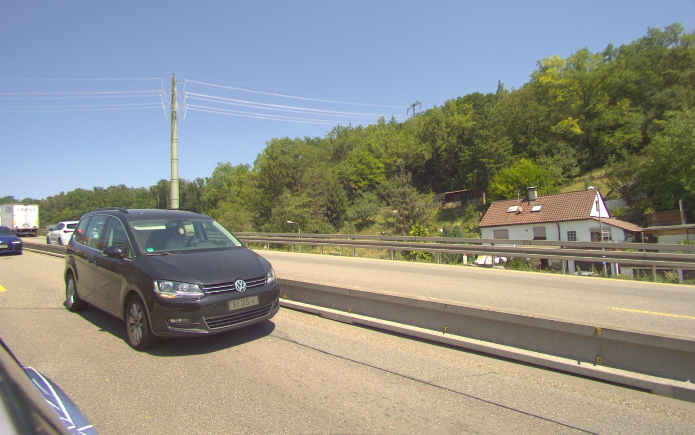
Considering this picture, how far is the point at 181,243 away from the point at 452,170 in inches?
3002

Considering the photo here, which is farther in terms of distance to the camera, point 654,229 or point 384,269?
point 654,229

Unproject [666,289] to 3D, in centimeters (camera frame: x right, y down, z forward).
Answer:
(700, 153, 778)

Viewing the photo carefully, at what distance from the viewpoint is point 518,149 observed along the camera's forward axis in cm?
6251

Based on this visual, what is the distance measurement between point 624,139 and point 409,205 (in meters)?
41.0

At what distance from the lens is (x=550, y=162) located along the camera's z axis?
5060 cm

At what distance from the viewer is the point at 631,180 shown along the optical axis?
137ft

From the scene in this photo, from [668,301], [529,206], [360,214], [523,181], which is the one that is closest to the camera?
[668,301]

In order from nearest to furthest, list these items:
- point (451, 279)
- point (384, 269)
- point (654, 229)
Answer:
point (451, 279) < point (384, 269) < point (654, 229)

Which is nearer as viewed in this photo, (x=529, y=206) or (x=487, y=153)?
(x=529, y=206)

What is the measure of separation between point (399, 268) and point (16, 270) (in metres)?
13.0

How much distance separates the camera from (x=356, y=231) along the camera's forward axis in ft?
232

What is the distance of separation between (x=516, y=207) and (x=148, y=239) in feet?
133

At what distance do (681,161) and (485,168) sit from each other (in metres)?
24.5

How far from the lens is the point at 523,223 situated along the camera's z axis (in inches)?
1471

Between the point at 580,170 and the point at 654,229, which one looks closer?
the point at 654,229

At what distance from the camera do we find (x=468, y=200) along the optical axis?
6394cm

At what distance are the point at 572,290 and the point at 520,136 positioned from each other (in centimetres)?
6306

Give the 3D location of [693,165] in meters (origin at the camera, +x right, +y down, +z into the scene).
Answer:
(33.79, -4.76, 34.77)

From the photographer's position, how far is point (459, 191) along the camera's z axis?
73.2 m

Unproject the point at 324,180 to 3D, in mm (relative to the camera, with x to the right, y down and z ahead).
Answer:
(-3839, -7357, 76731)

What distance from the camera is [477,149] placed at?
56.1 metres

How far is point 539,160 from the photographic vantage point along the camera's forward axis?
59.0m
